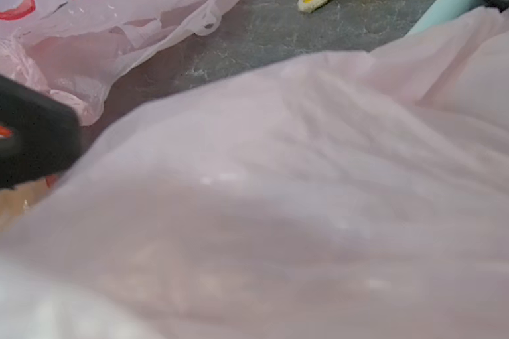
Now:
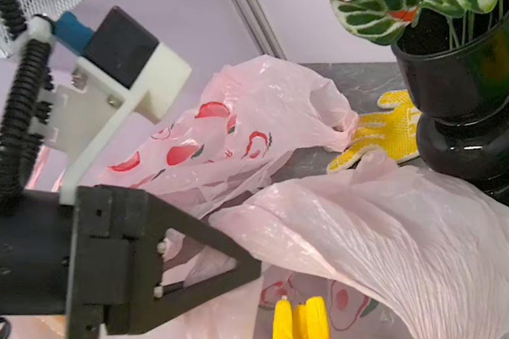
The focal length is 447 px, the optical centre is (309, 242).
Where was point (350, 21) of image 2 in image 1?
out of view
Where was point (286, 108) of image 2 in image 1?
out of view
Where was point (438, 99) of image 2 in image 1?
out of view
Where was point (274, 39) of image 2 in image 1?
out of view
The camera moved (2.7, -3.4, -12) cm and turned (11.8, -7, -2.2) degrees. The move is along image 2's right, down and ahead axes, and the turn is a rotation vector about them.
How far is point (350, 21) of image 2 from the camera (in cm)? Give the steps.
In image 1: out of view, so can't triangulate
Estimated depth ≈ 28.9 cm
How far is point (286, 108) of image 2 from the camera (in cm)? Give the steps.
In image 1: out of view, so can't triangulate
Estimated depth ≈ 61.7 cm
